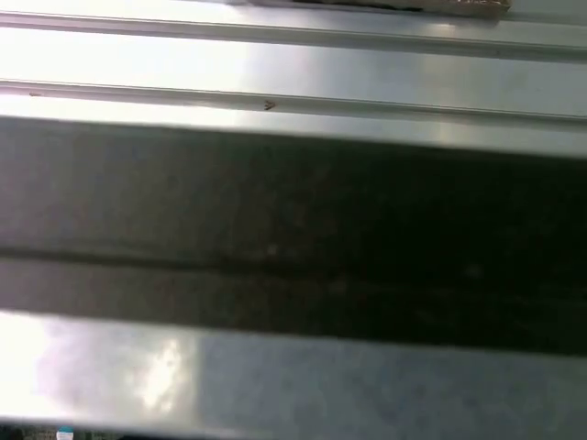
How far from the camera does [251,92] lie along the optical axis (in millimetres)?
203

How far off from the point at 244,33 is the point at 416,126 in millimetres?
111

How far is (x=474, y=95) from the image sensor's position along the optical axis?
0.661 feet

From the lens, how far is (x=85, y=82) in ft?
0.665

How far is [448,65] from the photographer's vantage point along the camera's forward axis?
0.203 m

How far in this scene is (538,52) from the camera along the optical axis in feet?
0.664

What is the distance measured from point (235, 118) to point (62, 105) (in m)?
0.098

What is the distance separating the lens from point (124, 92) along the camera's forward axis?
20.4 centimetres

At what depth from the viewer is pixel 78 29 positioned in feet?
0.675

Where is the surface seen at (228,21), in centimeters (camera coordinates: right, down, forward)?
(-3.5, -11.5, 20.5)

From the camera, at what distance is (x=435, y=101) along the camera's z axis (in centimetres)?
20.1

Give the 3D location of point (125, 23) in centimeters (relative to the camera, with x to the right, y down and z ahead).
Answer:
(-9.5, -11.5, 20.6)

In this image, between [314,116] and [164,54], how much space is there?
9.2 cm

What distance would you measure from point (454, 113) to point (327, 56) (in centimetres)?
7.8

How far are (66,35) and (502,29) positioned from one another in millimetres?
247

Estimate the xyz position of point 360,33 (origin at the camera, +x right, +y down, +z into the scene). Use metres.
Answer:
(0.039, -0.107, 0.203)

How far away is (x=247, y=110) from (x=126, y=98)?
0.069 m

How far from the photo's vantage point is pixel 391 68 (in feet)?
0.666
